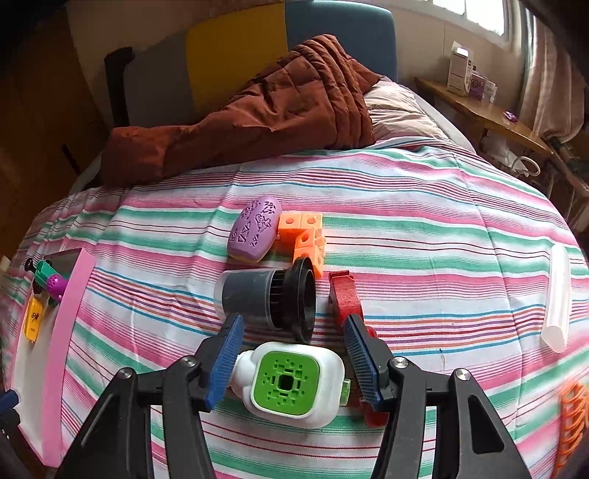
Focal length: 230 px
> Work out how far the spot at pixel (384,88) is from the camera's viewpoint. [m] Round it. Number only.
0.39
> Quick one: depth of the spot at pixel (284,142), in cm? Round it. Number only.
29
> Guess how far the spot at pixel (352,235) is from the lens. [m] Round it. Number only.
0.21
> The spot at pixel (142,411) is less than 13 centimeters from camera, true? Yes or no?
Yes
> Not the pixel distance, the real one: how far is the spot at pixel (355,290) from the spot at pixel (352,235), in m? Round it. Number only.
0.08
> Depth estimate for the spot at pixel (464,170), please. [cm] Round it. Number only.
26
